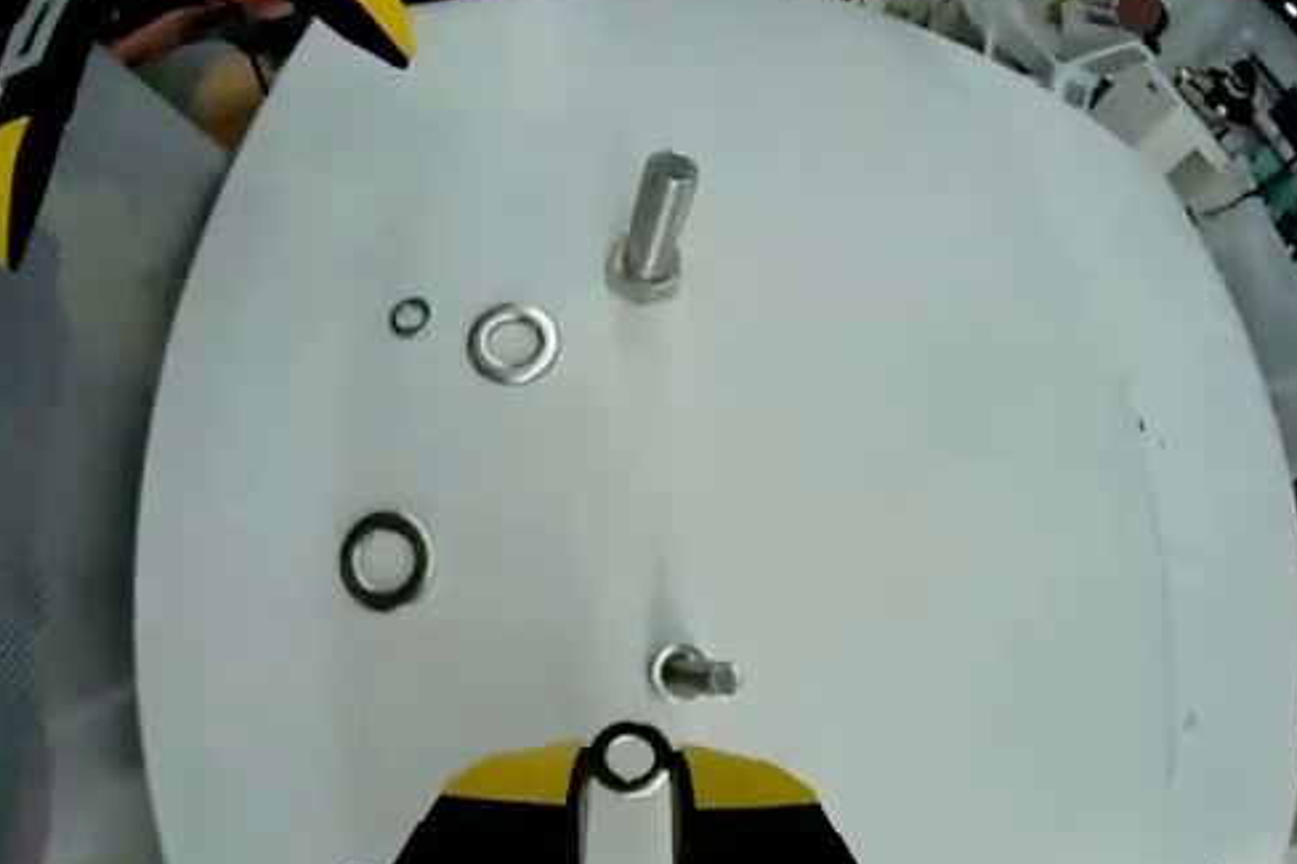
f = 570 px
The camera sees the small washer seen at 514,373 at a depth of 21 cm.
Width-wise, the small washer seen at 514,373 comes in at 3 cm.
